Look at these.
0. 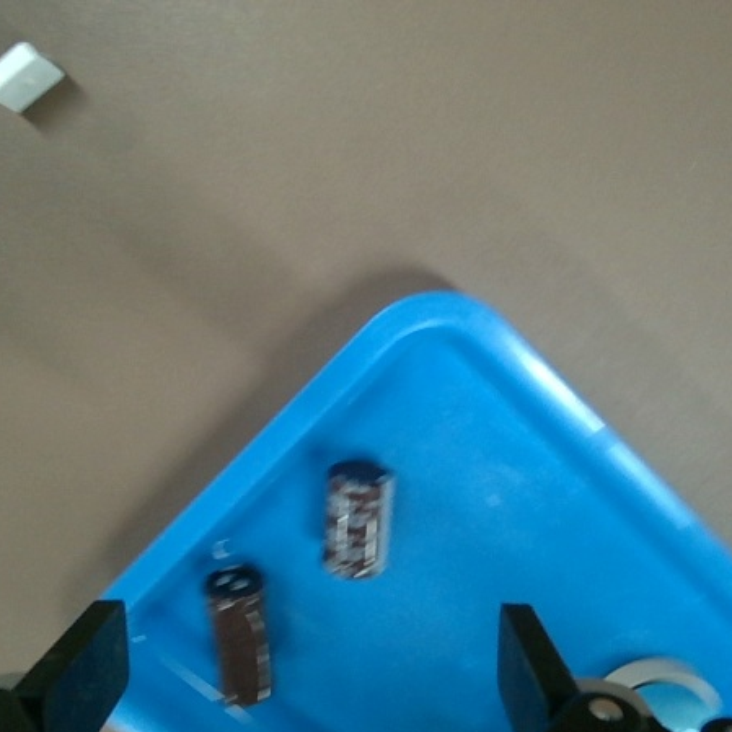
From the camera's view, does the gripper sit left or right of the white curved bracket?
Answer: right
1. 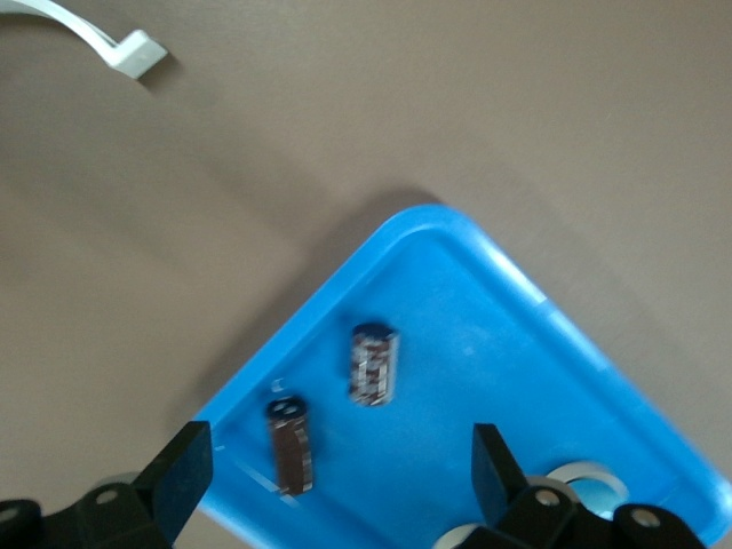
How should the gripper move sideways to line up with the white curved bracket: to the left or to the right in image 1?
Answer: left
